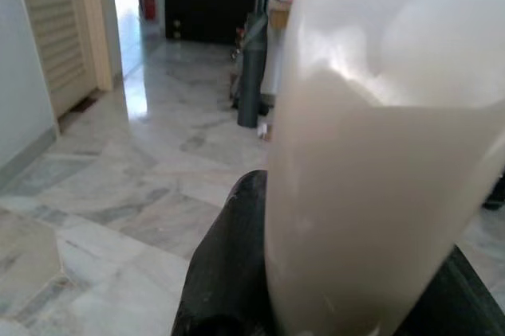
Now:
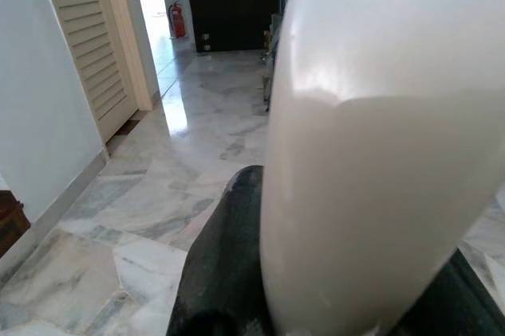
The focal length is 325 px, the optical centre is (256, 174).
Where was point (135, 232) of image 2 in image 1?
[82, 216]
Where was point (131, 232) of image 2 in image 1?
[78, 214]
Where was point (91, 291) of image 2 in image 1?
[27, 274]
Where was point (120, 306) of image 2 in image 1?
[59, 292]
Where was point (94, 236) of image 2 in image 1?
[36, 215]
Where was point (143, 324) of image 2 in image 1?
[83, 311]
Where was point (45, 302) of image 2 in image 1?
out of view
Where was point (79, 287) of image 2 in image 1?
[13, 269]
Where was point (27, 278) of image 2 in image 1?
out of view
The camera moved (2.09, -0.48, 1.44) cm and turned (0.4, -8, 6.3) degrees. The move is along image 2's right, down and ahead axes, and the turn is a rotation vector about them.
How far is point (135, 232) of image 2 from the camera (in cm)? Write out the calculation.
Same point in image 1: (82, 216)
Lens distortion: small
With the camera's turn undone = (82, 216) rotated by (-0.4, 8, -6.3) degrees = (142, 231)
Parallax in x = 142 - 135 = 7 px, too small to triangulate
Depth by eye ≈ 121.5 cm
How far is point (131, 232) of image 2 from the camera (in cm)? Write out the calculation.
Same point in image 1: (78, 214)
Lens distortion: small
With the camera's turn undone = (78, 214) rotated by (-0.4, 8, -6.3) degrees = (138, 230)
Parallax in x = 138 - 131 = 7 px, too small to triangulate
Depth by eye ≈ 121.6 cm
